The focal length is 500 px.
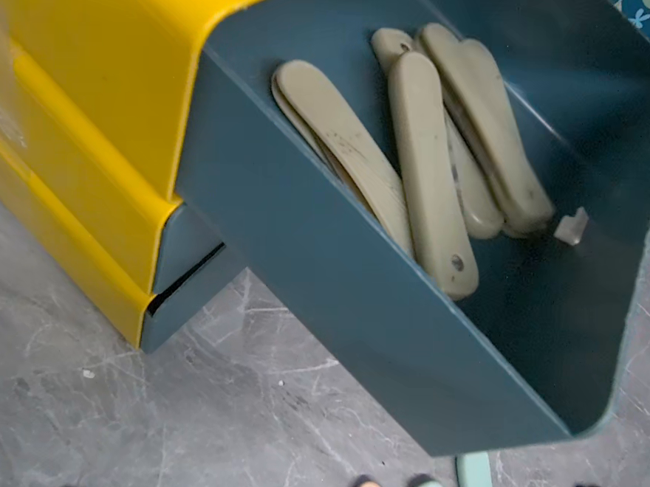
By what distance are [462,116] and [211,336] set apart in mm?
187

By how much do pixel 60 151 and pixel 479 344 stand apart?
0.16m

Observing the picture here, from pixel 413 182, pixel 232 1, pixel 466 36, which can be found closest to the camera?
pixel 232 1

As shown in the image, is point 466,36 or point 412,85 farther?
point 466,36

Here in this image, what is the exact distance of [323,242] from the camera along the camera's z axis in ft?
0.41

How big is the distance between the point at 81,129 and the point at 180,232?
0.04 metres

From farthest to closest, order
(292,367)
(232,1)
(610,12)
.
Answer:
(292,367), (610,12), (232,1)

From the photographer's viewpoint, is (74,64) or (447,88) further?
(447,88)

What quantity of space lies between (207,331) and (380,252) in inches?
8.32

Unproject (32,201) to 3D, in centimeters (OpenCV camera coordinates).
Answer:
(-13.8, -1.9, 23.8)

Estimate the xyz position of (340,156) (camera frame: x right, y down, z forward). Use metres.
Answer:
(0.006, -0.031, 0.185)

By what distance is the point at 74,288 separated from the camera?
0.942ft

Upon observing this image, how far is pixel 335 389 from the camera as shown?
317mm

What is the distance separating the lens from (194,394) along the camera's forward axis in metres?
0.28

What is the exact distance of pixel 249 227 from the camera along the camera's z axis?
14.4 centimetres

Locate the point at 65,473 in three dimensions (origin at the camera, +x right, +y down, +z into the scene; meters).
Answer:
(-0.127, 0.105, 0.248)

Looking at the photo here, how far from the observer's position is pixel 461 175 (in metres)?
0.21

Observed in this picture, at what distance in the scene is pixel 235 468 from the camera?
27.7 cm

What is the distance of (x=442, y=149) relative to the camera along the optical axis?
0.19 m

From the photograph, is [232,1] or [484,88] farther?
[484,88]

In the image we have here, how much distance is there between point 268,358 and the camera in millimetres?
309

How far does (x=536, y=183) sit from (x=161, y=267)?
0.526 ft

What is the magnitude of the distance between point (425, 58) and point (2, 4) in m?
0.15
